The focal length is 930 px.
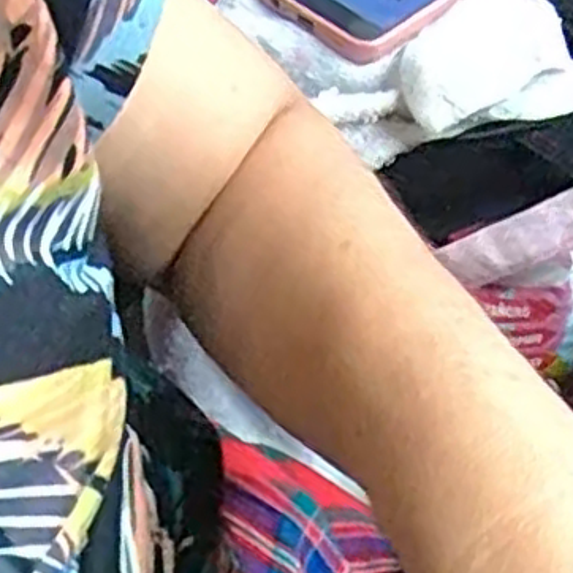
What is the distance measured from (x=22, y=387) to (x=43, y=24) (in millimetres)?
85

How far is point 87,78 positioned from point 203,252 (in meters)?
0.089

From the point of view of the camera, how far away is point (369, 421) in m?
0.224

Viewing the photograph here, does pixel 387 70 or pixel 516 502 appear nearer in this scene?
pixel 516 502

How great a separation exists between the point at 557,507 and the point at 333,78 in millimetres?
269

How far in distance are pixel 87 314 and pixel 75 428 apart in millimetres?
31

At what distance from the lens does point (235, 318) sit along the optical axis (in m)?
0.300

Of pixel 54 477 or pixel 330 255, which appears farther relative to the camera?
pixel 330 255

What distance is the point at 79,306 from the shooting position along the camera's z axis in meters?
0.255

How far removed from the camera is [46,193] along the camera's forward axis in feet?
0.787

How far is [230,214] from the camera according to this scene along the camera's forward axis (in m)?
0.303

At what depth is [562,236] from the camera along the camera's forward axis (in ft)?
1.240

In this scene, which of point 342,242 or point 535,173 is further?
point 535,173

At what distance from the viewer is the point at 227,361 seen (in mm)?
315

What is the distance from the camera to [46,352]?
0.239 meters

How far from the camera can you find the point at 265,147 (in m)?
0.304

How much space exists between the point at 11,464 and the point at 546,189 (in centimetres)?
23.8

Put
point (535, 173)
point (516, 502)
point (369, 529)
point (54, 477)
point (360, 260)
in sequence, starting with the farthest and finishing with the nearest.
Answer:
1. point (369, 529)
2. point (535, 173)
3. point (360, 260)
4. point (54, 477)
5. point (516, 502)

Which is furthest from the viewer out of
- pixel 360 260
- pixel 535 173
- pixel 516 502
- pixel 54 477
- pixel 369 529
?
pixel 369 529

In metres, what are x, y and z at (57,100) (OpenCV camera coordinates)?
(-0.056, -0.046, 0.229)

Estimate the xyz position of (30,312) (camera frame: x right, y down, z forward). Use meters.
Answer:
(-0.064, 0.006, 0.239)

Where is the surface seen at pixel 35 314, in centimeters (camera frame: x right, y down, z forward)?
(-6.3, 0.7, 24.0)

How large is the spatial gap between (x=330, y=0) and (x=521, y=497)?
29.8 centimetres
